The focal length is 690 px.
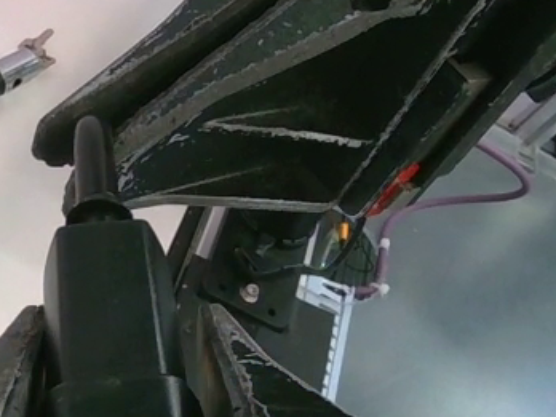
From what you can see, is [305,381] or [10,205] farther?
[305,381]

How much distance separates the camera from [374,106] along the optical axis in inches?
6.92

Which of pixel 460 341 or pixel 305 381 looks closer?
pixel 305 381

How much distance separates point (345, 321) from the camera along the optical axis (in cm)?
53.9

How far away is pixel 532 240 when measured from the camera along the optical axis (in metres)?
0.724

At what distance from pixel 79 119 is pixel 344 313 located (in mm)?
415

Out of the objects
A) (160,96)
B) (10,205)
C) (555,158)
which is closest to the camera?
(160,96)

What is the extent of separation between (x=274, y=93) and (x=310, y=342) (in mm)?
368

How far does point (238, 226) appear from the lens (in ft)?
1.730

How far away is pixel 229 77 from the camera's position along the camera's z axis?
0.149 m

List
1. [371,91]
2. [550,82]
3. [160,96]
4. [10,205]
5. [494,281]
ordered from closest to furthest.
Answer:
[160,96] < [371,91] < [550,82] < [10,205] < [494,281]

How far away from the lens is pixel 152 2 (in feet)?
2.212

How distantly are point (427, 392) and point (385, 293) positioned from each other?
0.277 feet

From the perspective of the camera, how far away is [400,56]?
16.6 cm

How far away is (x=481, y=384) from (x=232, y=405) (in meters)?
0.513

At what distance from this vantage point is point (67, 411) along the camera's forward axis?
0.308 ft

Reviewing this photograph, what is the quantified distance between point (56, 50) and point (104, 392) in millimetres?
528

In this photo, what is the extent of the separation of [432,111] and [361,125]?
17mm

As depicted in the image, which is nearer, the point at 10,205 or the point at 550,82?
the point at 550,82

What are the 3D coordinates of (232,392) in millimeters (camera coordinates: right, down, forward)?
(-7, 26, 98)

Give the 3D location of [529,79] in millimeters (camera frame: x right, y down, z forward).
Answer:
(57, -30, 174)

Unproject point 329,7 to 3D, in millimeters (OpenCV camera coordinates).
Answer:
(10, -41, 148)

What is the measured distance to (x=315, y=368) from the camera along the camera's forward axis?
19.61 inches
